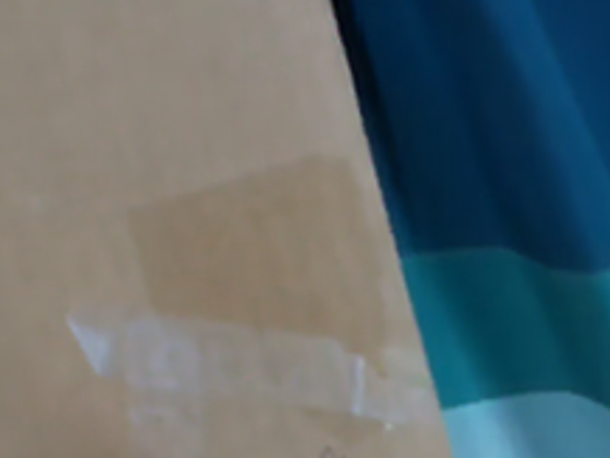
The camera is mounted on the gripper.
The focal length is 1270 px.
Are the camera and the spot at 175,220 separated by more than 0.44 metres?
No
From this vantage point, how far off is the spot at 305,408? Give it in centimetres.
33.4 centimetres
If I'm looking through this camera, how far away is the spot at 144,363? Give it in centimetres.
32.6 centimetres
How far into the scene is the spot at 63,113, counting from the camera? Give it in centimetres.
32.4 centimetres
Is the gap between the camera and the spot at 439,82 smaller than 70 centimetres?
Yes
